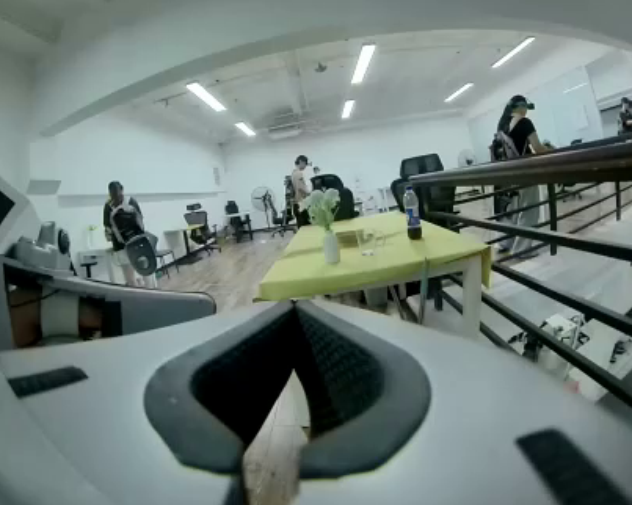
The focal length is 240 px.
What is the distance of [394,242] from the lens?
3.419 feet

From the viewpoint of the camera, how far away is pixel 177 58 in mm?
1187

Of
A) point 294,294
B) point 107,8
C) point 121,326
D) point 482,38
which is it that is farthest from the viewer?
point 482,38

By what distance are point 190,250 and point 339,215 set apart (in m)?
3.95

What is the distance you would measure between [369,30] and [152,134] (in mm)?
4196

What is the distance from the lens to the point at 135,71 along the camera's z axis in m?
1.20

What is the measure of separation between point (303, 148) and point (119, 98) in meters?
4.10

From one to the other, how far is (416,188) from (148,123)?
457.8cm

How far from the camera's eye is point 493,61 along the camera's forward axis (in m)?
3.39

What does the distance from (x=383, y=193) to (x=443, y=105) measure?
2.67m

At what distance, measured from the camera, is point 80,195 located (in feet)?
7.15

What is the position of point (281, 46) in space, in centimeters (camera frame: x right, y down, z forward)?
(-23.3, -148.2, 127.9)

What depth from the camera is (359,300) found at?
2171 mm

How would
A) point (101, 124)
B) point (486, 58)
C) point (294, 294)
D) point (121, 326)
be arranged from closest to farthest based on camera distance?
point (121, 326), point (294, 294), point (101, 124), point (486, 58)

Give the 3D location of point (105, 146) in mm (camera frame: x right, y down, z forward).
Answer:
(-3108, -1363, 2461)

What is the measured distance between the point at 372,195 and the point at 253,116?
11.145 ft

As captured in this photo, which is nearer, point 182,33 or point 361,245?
point 361,245

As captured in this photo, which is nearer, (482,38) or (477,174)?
(477,174)

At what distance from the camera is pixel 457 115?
15.392ft

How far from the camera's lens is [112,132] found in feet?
8.26

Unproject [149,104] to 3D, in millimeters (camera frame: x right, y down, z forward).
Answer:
(-2958, -2451, 2999)

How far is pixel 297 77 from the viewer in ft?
12.27

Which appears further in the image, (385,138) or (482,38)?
(385,138)
